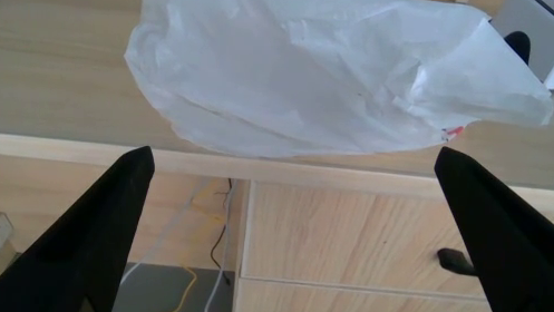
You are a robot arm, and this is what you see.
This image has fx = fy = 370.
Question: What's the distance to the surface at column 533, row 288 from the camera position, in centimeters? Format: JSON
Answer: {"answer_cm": 8.2}

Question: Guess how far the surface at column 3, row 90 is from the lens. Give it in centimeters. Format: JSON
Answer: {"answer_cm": 27.9}

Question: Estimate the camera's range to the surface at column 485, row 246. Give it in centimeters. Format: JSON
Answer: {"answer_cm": 10.2}

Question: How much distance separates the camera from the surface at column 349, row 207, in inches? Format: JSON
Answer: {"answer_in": 11.3}

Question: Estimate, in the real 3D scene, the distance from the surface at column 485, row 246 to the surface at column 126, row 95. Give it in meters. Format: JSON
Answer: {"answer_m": 0.261}

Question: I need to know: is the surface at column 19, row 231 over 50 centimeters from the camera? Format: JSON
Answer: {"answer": true}

